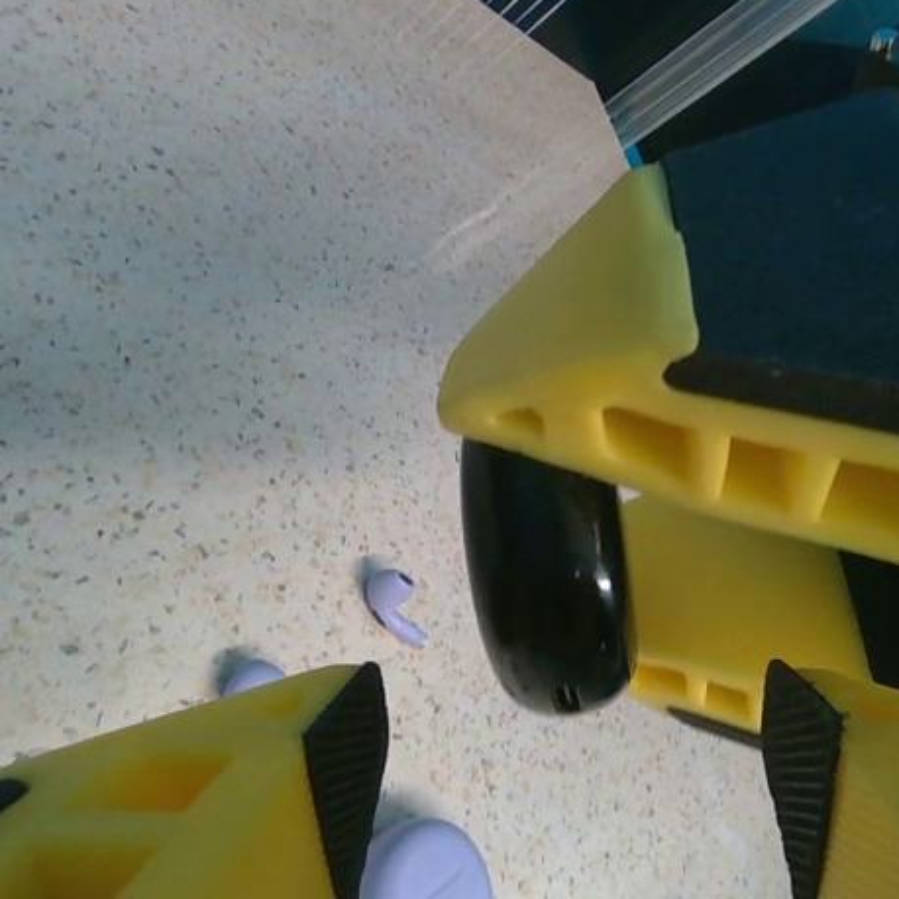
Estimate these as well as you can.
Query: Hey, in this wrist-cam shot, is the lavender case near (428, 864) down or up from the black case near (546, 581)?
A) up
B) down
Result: B
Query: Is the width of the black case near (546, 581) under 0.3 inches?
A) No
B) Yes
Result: A
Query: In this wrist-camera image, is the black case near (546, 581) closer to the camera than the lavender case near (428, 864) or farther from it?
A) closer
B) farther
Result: A
